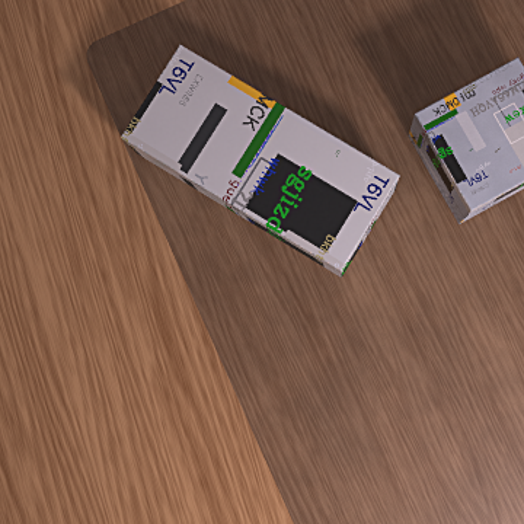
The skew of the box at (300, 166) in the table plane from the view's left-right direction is 32 degrees.
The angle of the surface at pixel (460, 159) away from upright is 90 degrees.
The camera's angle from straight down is 8 degrees.
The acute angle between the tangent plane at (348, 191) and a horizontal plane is 0 degrees.
